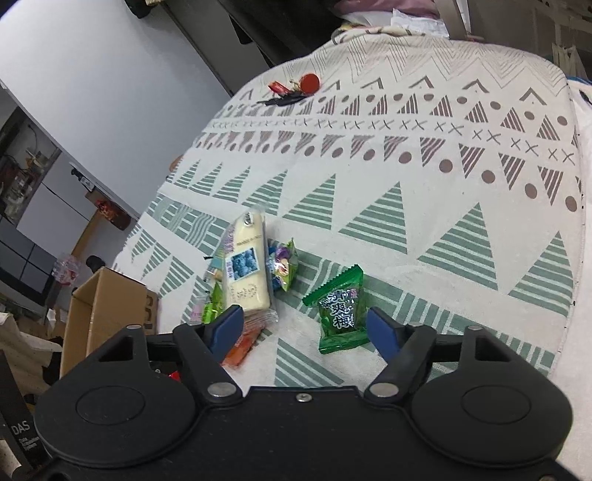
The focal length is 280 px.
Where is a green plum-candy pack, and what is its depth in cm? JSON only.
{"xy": [342, 310], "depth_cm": 19.4}
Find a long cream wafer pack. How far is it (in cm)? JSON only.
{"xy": [245, 269], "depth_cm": 24.5}
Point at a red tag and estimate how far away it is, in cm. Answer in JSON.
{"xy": [309, 84], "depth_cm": 45.3}
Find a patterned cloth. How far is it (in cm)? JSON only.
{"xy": [425, 184], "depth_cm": 24.7}
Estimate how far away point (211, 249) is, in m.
0.36
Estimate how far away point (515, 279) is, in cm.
16.9
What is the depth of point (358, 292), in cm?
20.2
